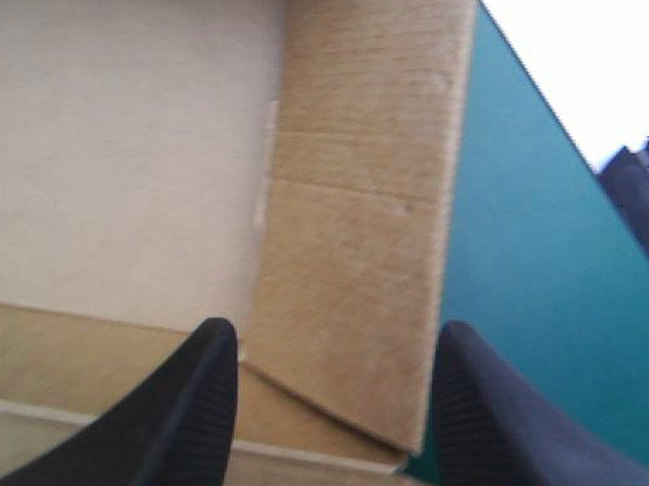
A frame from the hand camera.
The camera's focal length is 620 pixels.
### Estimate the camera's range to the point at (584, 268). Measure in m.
0.297 m

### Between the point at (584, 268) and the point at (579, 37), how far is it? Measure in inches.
4.7 in

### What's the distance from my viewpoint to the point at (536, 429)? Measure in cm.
8.3 cm

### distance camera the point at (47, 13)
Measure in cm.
29.9 cm

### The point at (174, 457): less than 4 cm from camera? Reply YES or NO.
NO

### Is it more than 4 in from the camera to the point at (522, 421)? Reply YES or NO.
NO

